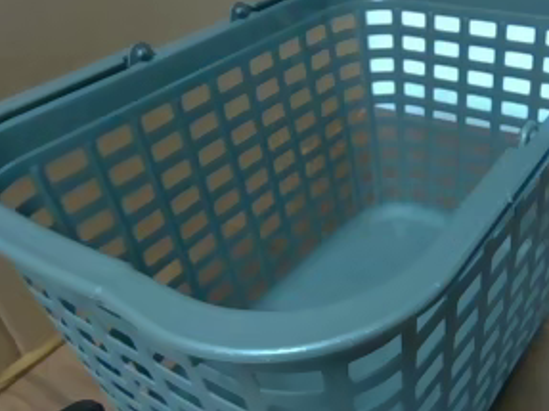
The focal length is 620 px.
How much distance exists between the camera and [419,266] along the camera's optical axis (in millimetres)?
205

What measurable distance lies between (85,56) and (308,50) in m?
0.194

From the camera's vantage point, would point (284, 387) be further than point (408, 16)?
No

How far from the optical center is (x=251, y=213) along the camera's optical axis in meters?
0.541

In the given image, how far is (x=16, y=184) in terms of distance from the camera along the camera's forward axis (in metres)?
0.402

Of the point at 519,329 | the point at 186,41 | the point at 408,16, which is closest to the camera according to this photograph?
the point at 519,329

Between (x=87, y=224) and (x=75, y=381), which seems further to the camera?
(x=75, y=381)

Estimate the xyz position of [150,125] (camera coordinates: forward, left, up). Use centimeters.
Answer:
(45.4, 8.3, 5.6)

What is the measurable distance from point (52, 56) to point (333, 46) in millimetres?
238

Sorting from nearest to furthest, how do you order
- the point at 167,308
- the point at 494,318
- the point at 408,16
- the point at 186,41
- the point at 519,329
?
the point at 167,308 → the point at 494,318 → the point at 519,329 → the point at 186,41 → the point at 408,16

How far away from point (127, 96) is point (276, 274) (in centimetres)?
22.9

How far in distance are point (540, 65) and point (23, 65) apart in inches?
16.61

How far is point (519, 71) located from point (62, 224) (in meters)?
0.376

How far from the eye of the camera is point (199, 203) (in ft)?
1.617

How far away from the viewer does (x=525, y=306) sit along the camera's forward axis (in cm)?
40.5

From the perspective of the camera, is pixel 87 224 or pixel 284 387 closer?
pixel 284 387

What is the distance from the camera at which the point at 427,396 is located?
29.9 cm

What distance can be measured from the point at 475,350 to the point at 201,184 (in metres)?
0.248

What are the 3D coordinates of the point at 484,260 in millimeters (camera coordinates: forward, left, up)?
(273, -96, -25)

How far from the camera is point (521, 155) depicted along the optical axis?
0.829ft

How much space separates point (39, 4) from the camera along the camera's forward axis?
538 millimetres

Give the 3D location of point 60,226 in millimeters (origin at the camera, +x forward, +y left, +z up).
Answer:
(412, 129, -13)

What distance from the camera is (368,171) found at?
0.651 meters
